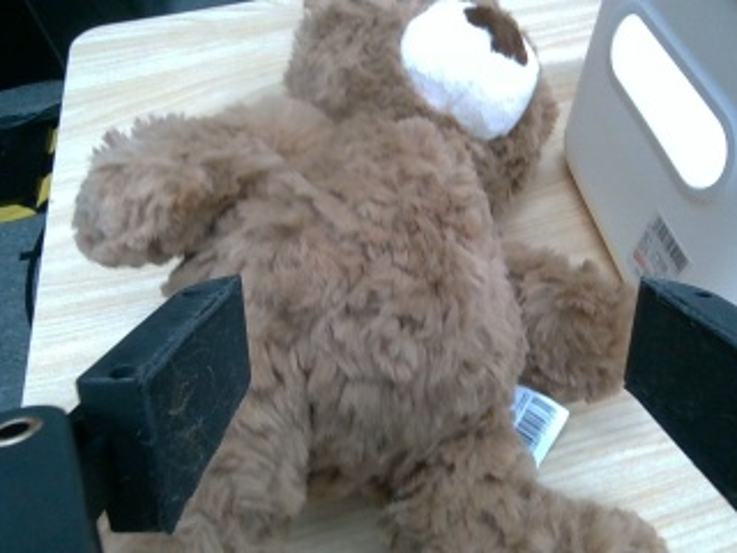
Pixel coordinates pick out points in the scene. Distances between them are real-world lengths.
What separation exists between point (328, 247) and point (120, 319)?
0.548 feet

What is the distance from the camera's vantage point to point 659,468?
20.8 cm

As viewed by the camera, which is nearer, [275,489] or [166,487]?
[166,487]

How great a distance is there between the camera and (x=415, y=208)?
15.6 centimetres

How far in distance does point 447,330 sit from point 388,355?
20 mm

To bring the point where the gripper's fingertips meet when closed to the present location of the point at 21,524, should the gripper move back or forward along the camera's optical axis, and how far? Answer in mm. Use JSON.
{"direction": "back", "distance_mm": 64}

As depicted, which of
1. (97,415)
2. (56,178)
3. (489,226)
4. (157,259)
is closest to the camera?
(97,415)

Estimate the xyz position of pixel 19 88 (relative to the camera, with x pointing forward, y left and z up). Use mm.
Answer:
(1244, 848, 457)

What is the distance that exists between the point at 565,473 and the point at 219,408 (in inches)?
6.93

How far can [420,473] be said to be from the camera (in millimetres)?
160

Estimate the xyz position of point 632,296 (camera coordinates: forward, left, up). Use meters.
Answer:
(0.187, -0.101, -0.007)

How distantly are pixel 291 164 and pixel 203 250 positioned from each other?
0.138 ft

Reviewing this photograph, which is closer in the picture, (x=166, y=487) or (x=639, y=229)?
(x=166, y=487)

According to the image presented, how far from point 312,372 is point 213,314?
0.060 metres

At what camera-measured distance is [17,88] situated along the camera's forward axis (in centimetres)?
124.4

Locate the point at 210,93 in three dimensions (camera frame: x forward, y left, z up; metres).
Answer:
(0.357, 0.111, 0.129)

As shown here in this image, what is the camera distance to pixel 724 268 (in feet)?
0.546

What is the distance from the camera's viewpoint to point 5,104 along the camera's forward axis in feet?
4.165

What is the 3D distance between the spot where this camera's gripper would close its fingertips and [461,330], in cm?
4.1

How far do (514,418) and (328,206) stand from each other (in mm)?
130

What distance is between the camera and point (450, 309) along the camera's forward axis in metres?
0.147

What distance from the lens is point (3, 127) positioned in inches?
49.44

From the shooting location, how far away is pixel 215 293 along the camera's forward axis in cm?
8.9

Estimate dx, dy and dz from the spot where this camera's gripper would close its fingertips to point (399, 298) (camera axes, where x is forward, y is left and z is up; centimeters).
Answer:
(3.2, 0.5, 0.1)

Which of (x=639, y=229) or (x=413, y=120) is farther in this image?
(x=639, y=229)

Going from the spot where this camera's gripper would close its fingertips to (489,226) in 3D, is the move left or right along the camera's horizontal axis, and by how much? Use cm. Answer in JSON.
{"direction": "right", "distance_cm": 3.1}

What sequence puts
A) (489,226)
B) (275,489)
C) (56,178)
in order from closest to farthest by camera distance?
(275,489), (489,226), (56,178)
